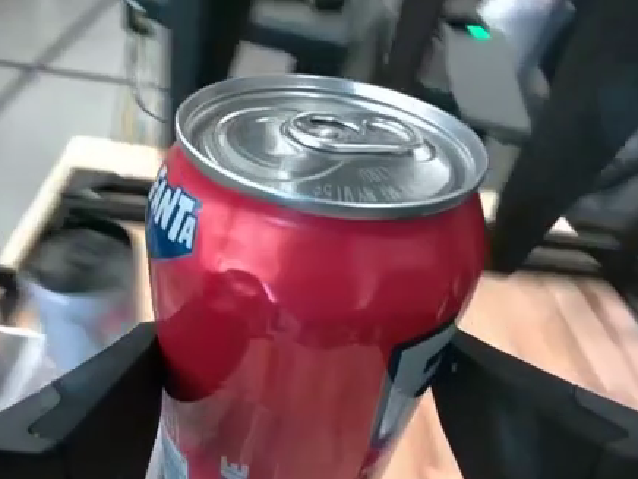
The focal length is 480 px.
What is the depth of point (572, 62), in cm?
8.4
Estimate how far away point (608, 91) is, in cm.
8.0
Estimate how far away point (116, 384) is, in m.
0.075
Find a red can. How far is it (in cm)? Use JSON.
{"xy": [302, 303], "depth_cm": 7.0}
